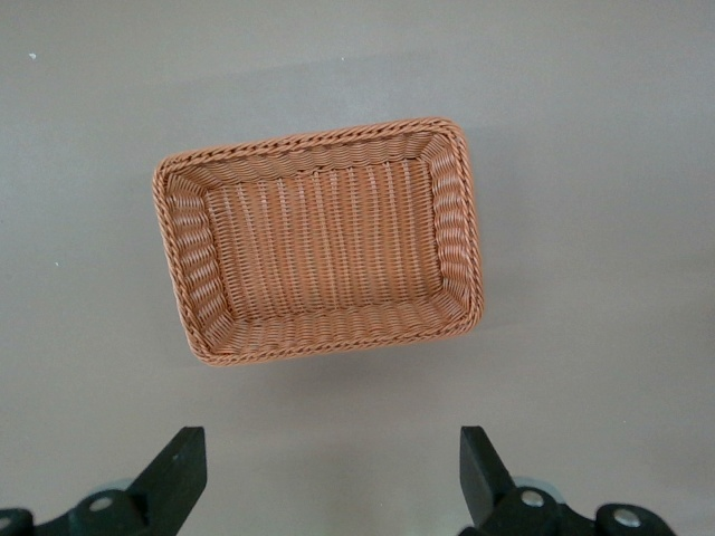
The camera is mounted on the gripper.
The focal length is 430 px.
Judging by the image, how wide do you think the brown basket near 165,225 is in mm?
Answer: 239
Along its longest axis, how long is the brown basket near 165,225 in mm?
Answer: 341
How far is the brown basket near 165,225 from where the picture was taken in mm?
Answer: 469
